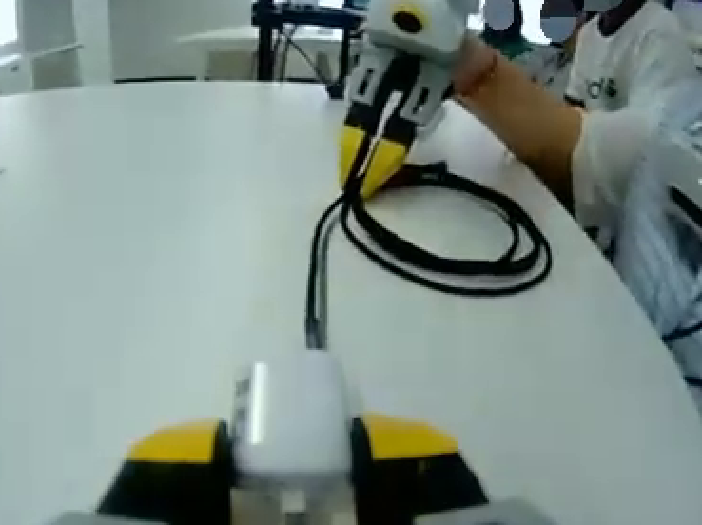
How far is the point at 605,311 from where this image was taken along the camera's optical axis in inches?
8.59

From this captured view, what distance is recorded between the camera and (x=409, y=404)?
157 mm

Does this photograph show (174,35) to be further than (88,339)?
Yes

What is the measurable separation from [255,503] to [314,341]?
0.077 meters

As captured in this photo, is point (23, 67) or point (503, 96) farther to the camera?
point (23, 67)

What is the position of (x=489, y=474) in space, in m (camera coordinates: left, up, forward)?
(-0.055, -0.080, 0.131)

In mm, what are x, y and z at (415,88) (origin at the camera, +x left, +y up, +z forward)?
(-54, 134, 291)

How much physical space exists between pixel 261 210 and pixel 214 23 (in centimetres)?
463.3

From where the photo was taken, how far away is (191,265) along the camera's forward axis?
0.213 metres

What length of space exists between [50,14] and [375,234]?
4658 mm

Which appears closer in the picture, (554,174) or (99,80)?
(554,174)

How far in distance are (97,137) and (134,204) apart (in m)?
0.203

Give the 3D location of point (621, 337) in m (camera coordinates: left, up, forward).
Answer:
(-0.165, -0.047, 0.199)

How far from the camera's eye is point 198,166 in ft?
1.072

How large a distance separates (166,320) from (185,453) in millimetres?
106

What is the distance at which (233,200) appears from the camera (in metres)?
0.280

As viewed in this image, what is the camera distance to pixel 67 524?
1.83 inches

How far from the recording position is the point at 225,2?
11.996ft

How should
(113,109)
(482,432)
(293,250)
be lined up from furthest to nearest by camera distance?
(113,109) → (293,250) → (482,432)

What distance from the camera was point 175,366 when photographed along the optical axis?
0.155 m

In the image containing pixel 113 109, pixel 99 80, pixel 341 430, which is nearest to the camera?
pixel 341 430

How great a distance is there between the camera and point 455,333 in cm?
19.3

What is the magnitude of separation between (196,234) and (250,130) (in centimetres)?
22.6
